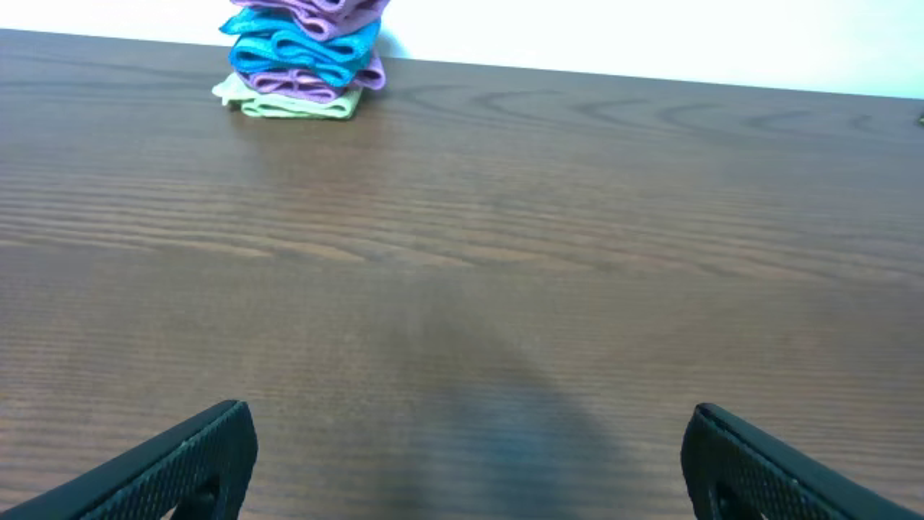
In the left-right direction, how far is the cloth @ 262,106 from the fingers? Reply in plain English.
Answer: Looks like 19 centimeters left.
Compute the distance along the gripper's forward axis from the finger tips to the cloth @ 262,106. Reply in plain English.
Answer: Approximately 38 centimeters.
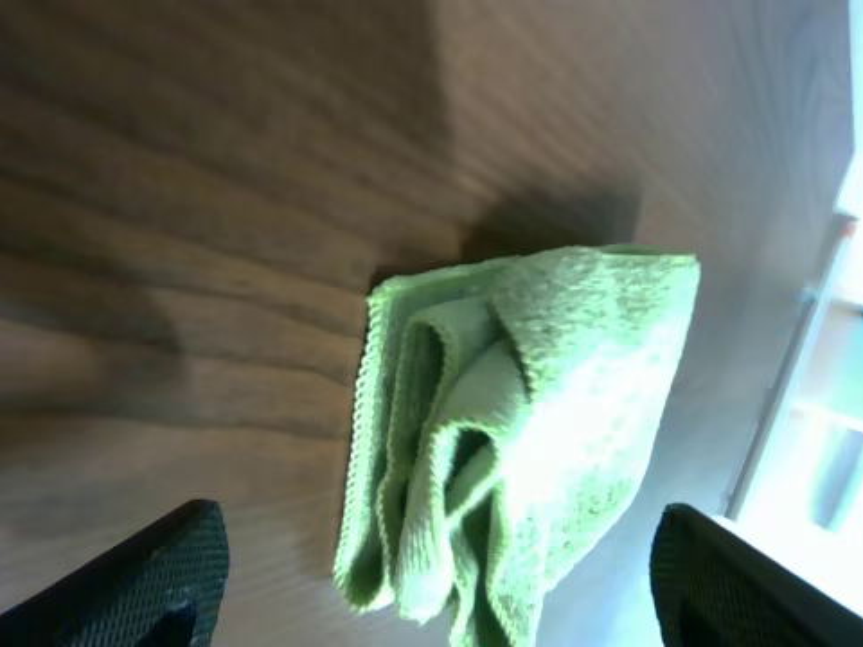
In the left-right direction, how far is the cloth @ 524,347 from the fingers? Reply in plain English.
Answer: Looks like 2 centimeters right.
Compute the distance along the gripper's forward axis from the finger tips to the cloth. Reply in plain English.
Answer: Approximately 5 centimeters.
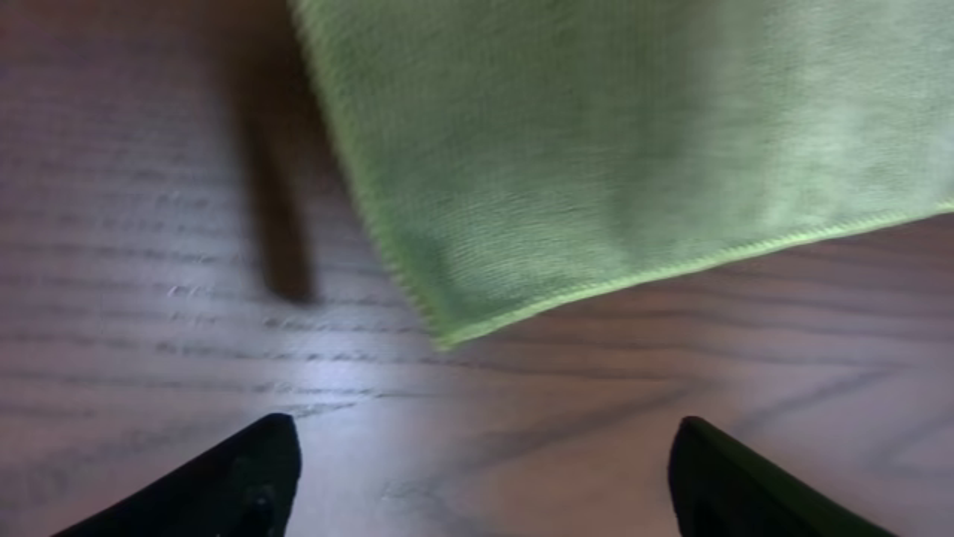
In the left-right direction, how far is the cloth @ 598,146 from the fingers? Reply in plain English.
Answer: Looks like 3 centimeters right.
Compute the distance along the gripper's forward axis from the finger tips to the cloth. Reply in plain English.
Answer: Approximately 5 centimeters.
